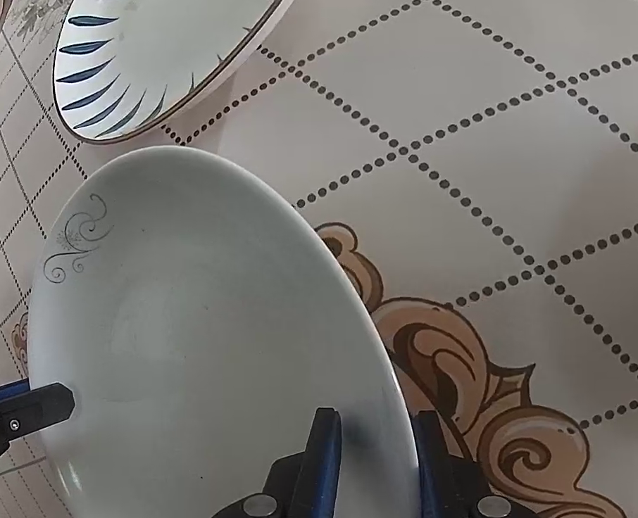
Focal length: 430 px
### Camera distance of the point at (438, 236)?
Approx. 5.7 inches.

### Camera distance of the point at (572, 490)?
Approx. 4.7 inches.

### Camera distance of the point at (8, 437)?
Approx. 5.8 inches.

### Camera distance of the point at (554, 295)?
Approx. 5.0 inches.

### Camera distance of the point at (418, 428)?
Approx. 4.0 inches.

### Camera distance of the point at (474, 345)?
Approx. 5.4 inches.

